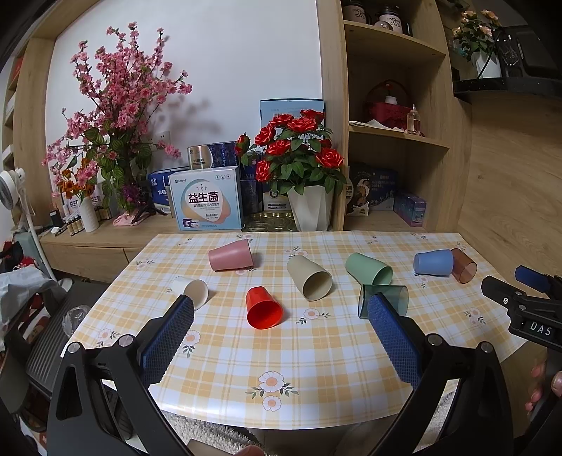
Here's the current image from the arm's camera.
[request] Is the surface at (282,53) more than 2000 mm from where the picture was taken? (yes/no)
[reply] No
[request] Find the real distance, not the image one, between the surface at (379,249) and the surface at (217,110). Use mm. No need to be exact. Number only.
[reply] 914
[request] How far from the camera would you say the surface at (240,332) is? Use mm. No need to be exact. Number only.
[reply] 369
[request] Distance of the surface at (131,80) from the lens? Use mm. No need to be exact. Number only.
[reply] 641
